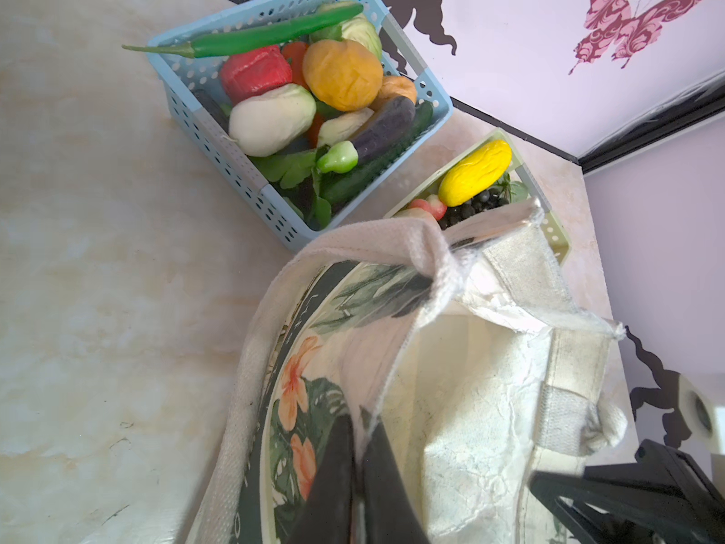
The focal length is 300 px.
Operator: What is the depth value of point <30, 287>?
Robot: Roughly 236 mm from the viewpoint.
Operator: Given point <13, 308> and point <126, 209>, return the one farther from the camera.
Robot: Point <126, 209> is the more distant one.
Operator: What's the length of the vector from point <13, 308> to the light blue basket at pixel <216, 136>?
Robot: My estimate is 200 mm.
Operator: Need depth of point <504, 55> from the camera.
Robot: Maybe 514 mm.
